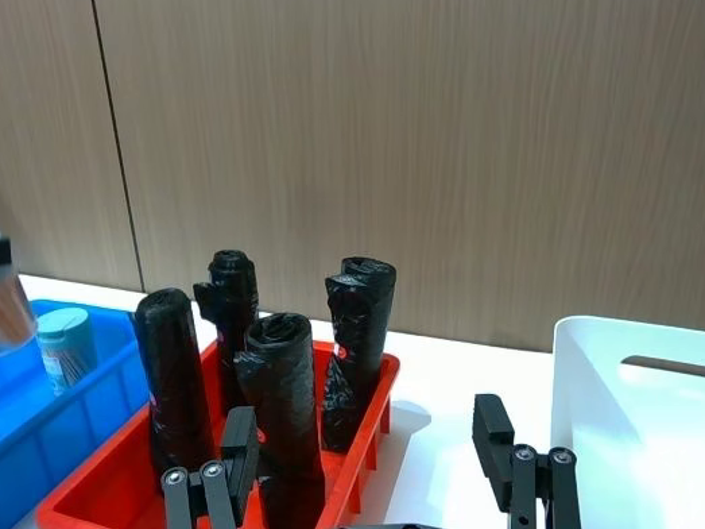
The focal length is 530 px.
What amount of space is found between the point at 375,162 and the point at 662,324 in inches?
13.78

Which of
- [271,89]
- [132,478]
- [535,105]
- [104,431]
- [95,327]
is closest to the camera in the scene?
[132,478]

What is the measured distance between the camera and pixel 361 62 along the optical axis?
1.804 feet

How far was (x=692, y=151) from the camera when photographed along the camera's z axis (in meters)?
0.484

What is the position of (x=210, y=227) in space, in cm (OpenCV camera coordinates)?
(-18.3, -4.8, 68.7)

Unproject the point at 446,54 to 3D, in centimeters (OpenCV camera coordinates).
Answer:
(9.4, -20.9, 52.1)

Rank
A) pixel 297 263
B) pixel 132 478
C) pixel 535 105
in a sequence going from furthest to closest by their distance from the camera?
1. pixel 297 263
2. pixel 535 105
3. pixel 132 478

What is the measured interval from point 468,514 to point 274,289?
0.378m

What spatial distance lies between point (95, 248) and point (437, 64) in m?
0.543

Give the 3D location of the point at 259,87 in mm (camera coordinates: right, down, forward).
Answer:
(-105, -201, 596)

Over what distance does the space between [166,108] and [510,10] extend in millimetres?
409

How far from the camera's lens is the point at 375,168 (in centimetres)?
58.9

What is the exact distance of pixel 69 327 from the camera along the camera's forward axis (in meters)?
0.502

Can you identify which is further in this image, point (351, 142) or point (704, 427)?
point (351, 142)

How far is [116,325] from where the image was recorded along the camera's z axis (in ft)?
1.807

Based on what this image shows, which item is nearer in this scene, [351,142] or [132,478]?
[132,478]

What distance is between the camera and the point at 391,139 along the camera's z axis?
571mm

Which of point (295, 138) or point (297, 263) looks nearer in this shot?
point (295, 138)

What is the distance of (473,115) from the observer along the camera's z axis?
53.5 centimetres

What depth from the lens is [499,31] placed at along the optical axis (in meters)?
0.498

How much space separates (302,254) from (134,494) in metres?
0.336

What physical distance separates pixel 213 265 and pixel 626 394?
373 millimetres

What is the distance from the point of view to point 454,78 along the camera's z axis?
1.730 ft
